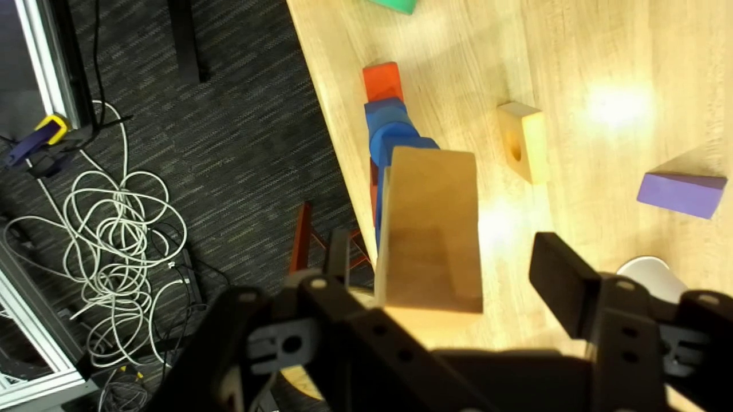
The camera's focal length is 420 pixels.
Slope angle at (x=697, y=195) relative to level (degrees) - 31°
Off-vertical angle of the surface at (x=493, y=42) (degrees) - 90°
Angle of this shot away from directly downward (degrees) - 22°
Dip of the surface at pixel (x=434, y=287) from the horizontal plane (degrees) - 49°
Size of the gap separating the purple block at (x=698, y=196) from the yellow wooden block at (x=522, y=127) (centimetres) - 16.3 centimetres
